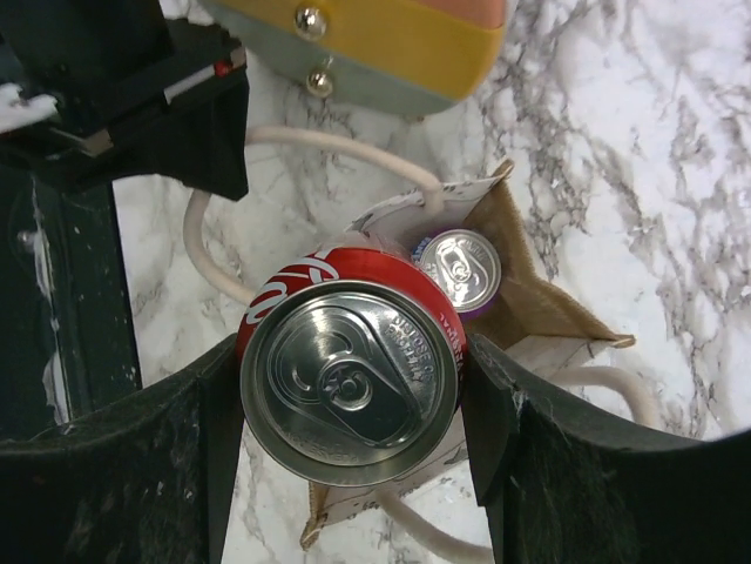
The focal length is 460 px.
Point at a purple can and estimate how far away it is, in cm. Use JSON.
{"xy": [461, 270], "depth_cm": 30.2}
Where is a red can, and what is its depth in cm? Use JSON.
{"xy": [350, 394], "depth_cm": 11.6}
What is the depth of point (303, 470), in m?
0.121
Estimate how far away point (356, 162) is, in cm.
42.0
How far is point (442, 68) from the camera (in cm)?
30.3
